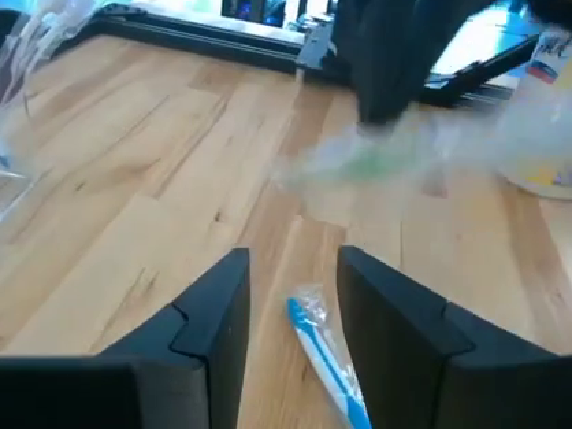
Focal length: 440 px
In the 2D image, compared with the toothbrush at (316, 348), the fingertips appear higher.
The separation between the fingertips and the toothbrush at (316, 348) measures 17.6 centimeters.
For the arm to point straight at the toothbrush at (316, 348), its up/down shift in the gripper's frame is 12.6 centimeters down.
